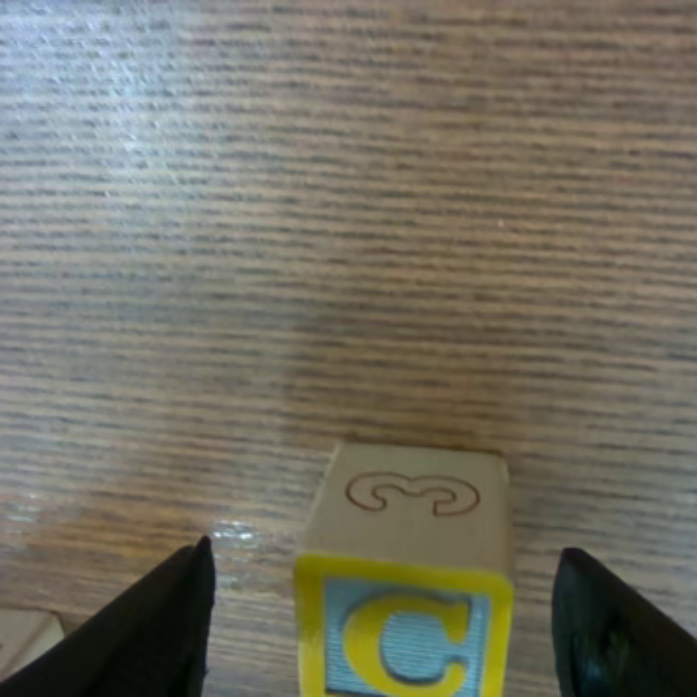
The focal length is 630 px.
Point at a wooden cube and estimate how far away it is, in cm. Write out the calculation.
Location: (403, 564)
Endpoints: (295, 570), (512, 570)
Span in the image = 512 - 295 = 217 px
True span ≈ 2.9 cm
Distance from the camera = focal length * true span / span in the image = 630 * 2.9 / 217 = 8.4 cm
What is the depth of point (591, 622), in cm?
7.7
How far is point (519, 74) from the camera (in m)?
0.087
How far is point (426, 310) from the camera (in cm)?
10.1
